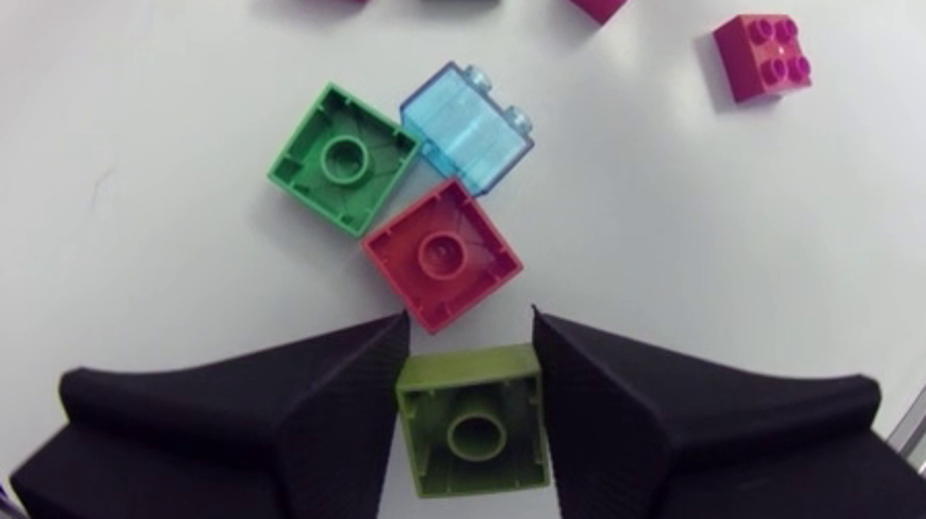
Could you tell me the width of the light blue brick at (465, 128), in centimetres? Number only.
3.1

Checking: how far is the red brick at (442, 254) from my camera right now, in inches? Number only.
5.0

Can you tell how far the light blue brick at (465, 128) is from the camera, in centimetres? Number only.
12.0

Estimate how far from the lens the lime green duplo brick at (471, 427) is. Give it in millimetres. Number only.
97

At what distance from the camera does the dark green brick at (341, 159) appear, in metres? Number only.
0.130

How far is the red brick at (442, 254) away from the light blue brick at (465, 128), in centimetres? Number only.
3.4

